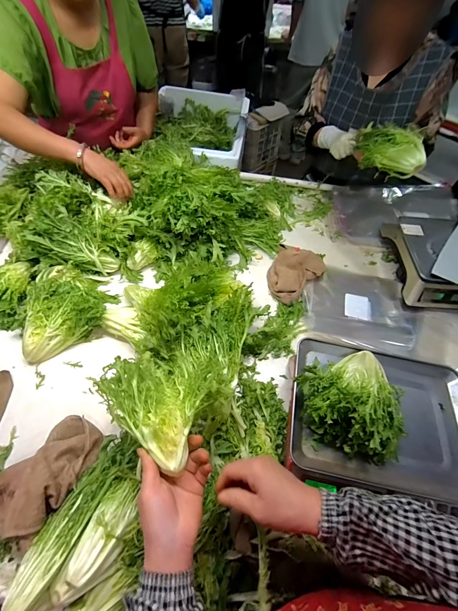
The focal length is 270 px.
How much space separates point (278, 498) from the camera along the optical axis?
319mm

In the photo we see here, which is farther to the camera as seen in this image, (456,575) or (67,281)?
(67,281)

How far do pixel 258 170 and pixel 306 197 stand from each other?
1146mm

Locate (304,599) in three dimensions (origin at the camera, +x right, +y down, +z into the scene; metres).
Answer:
(0.086, 0.337, 0.313)

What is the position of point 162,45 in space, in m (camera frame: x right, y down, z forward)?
(-0.499, -1.943, 2.041)

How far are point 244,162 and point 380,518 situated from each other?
1.920 meters

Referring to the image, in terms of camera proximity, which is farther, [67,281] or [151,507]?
[67,281]

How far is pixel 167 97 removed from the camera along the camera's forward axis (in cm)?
134.6

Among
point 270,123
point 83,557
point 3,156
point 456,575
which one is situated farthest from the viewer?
point 270,123

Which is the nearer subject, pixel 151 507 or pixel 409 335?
pixel 151 507

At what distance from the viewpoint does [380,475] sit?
0.444 meters

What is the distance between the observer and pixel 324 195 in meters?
1.030

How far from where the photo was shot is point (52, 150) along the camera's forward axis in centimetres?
69.9

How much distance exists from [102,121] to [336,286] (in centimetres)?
92.4

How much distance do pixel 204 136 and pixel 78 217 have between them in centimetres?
85.5

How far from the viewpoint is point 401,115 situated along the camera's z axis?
2.753 feet

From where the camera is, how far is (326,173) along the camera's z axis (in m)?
1.003

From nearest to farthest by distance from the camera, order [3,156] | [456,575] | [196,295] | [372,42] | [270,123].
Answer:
[456,575], [196,295], [372,42], [3,156], [270,123]

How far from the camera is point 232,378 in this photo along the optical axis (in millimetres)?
568

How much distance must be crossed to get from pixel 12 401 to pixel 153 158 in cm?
84.3

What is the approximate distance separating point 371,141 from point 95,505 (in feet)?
3.269

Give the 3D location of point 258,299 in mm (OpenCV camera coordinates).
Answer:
(84, -18, 767)

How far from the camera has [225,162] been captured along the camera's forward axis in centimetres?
103.1
